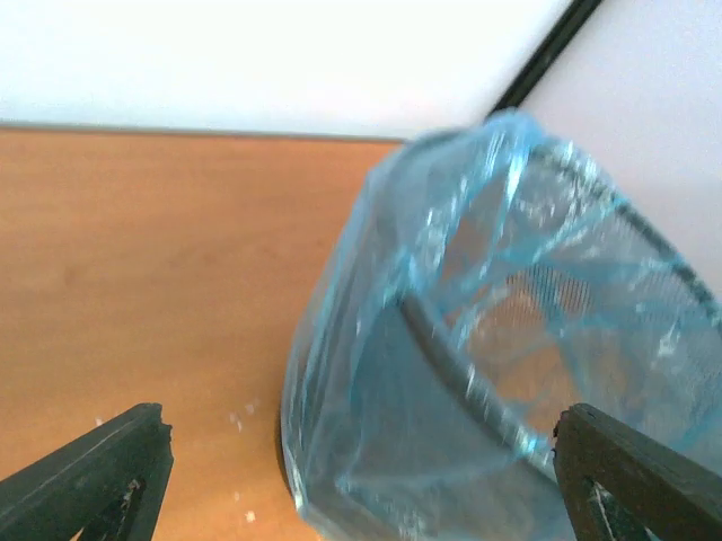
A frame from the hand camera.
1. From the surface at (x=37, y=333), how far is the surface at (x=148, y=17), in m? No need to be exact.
0.33 metres
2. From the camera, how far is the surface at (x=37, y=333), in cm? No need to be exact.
35 centimetres
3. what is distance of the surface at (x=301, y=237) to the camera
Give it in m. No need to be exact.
0.54 metres
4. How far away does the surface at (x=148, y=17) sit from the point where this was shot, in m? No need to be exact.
0.46 metres
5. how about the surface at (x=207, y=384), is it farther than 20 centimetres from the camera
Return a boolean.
True
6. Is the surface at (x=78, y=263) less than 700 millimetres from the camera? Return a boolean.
True
